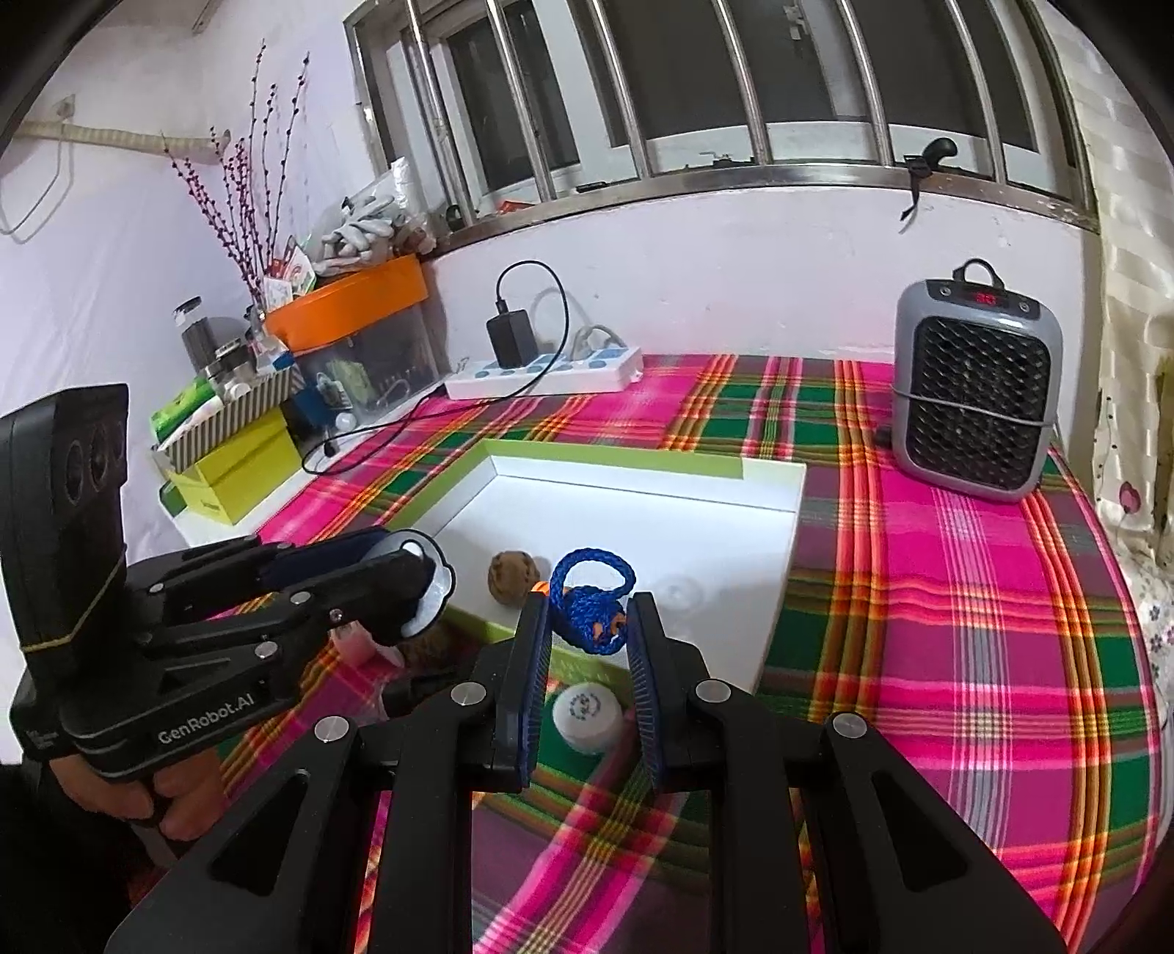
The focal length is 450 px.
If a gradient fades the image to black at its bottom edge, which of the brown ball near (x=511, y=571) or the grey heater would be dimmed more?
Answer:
the brown ball
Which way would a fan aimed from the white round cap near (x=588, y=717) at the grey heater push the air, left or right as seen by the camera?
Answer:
right
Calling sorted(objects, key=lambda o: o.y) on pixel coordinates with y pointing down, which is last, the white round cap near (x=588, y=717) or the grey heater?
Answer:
the white round cap
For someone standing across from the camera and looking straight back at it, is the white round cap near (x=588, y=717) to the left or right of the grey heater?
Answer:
right
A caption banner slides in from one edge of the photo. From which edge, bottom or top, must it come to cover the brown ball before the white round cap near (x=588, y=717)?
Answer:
top
